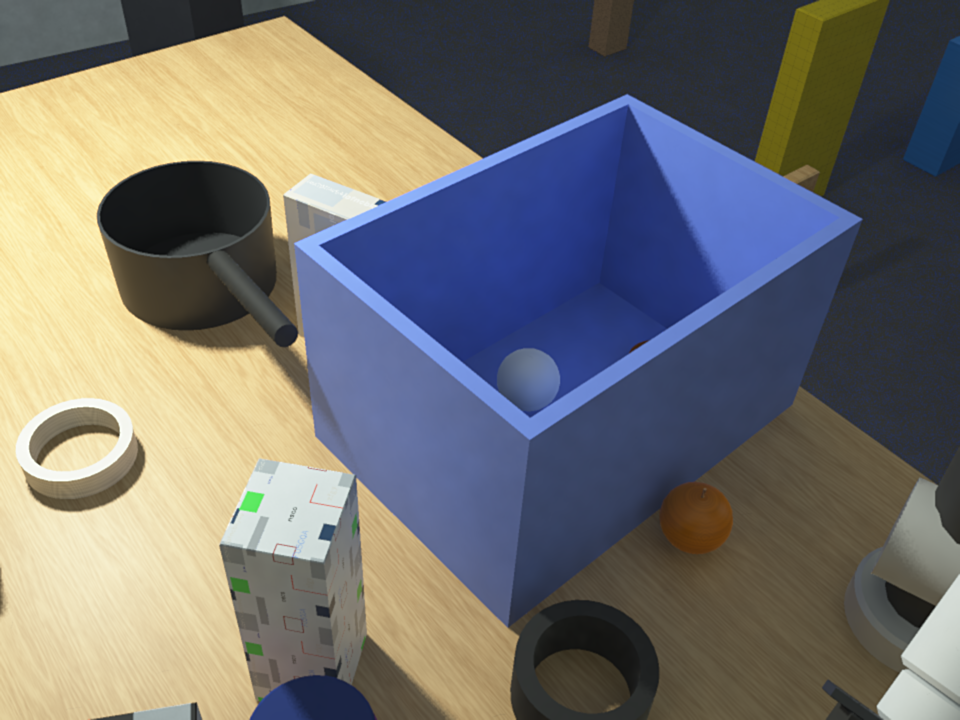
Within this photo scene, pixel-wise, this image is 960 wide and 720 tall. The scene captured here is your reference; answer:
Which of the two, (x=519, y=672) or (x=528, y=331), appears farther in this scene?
(x=528, y=331)

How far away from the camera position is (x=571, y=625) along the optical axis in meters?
0.730

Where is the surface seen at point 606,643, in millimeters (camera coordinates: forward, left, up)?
(738, -95, -213)

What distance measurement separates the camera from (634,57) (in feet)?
10.911

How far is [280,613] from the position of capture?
0.623m

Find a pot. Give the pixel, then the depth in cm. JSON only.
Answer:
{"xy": [187, 226], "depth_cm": 110.1}

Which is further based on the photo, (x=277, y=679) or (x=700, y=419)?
(x=700, y=419)

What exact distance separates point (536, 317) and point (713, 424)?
0.259 metres

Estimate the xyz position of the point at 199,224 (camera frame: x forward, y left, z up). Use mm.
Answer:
(1103, 315, 152)

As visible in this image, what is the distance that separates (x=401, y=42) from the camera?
333.2cm

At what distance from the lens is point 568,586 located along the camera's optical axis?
79.6cm

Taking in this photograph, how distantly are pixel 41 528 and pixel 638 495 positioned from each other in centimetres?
49.5

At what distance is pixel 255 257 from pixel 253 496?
16.93 inches

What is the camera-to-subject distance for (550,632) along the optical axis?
0.723 meters

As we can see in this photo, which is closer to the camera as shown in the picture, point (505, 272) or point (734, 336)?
point (734, 336)

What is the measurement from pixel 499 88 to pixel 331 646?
2708mm

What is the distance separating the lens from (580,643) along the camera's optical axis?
2.457 feet

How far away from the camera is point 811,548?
83.4 centimetres
